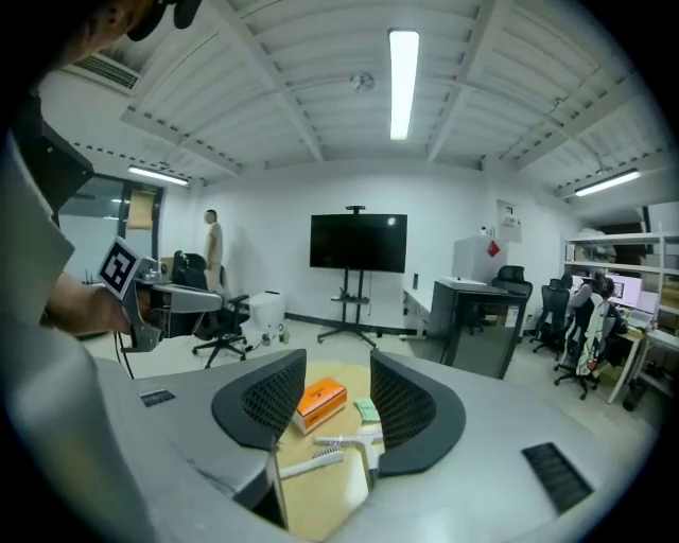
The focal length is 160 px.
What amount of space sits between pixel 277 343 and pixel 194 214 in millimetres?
5628

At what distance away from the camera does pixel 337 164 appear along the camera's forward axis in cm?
359.5

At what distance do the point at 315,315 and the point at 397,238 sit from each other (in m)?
2.60

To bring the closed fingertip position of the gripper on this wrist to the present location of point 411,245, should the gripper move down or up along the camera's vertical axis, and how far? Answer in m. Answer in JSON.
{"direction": "up", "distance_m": 0.678}

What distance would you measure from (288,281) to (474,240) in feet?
13.67

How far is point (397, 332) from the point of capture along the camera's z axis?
11.328 ft

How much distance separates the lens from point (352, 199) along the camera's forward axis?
3558 mm

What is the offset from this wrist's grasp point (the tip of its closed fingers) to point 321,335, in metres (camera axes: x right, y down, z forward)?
(-0.141, 1.201, 2.998)

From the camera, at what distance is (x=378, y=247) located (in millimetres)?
2823

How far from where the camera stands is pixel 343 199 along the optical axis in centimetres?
361.2

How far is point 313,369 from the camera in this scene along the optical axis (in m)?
0.86

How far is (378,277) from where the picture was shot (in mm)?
3508

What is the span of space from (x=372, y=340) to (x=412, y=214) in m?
2.94

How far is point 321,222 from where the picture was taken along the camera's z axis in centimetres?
309.2

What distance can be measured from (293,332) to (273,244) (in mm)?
2300

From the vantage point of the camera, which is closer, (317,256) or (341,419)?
(341,419)

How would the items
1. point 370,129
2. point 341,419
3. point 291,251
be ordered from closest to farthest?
point 341,419 → point 370,129 → point 291,251

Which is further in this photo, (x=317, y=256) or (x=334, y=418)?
(x=317, y=256)

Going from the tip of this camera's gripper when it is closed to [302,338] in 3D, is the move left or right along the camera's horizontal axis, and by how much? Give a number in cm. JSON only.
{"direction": "left", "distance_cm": 54.1}

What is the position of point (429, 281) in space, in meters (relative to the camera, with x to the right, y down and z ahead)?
(2.236, 0.180, 3.245)

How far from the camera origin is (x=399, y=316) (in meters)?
3.44

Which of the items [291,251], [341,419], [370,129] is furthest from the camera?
[291,251]

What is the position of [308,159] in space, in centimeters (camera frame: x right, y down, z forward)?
(-58.5, -316.8, 387.7)

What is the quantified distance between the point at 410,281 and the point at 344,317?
1676mm

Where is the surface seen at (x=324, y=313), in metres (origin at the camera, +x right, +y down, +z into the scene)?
(-0.129, 0.978, 3.853)

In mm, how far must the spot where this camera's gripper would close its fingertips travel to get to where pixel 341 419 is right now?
705

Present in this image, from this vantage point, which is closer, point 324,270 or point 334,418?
point 334,418
